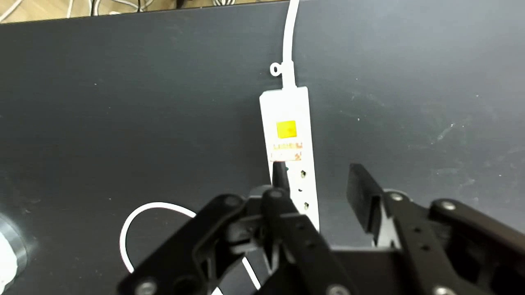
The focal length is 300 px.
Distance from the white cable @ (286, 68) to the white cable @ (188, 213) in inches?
9.6
